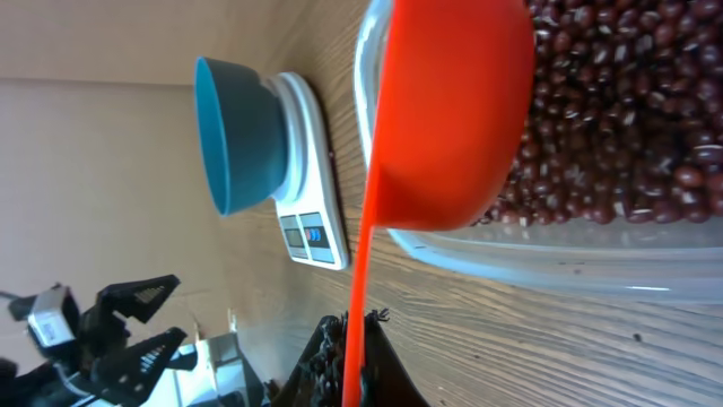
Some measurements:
The camera is separated from the spot at pixel (x=408, y=321) by 297 mm.
The spot at pixel (x=165, y=155) is at a depth of 1040 mm.
Depth-wise, of the spot at pixel (x=70, y=119) and the spot at pixel (x=698, y=356), the nearer is the spot at pixel (x=698, y=356).
Measured from the camera, the spot at pixel (x=677, y=329) is 139 mm away.
In this image, the depth of the spot at pixel (x=603, y=312) is roughly 162 mm.
The distance from the spot at pixel (x=698, y=356) to the spot at pixel (x=165, y=155) is 1145 mm.
The z-distance from the camera to the spot at pixel (x=38, y=137) is 890 mm.
The distance separating the spot at pixel (x=603, y=312) and the spot at pixel (x=408, y=321) is roughly 159 mm.
